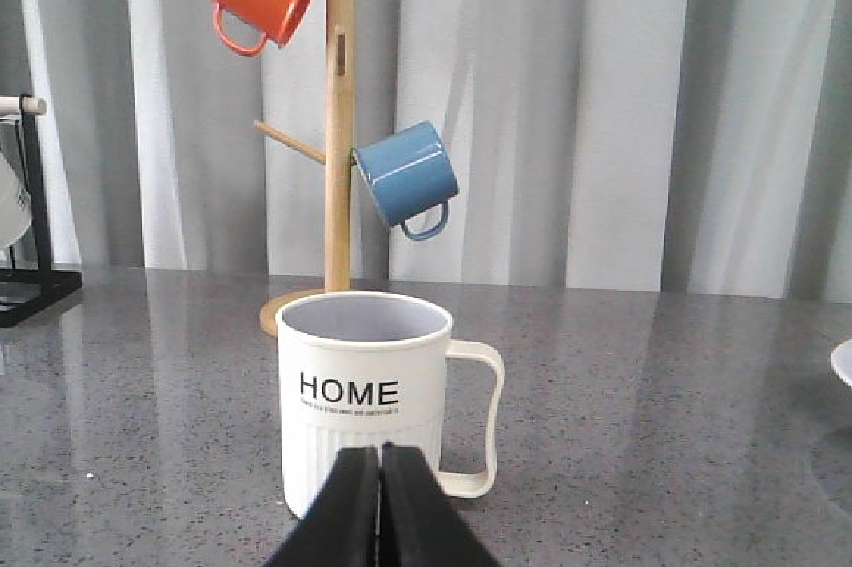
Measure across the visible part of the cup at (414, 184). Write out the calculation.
Real size ≈ 6.6 cm
Endpoints: (374, 200), (451, 170)
Size in the image = √((451 − 374)² + (200 − 170)²) = 83 px
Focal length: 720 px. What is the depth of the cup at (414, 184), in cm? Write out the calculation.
Depth = focal length × real size ÷ size in the image = 720 × 6.6 ÷ 83 = 57.3 cm
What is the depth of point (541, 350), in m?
0.575
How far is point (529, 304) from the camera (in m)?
0.693
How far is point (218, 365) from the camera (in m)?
0.527
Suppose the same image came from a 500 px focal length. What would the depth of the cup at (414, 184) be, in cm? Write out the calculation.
Depth = focal length × real size ÷ size in the image = 500 × 6.6 ÷ 83 = 39.8 cm
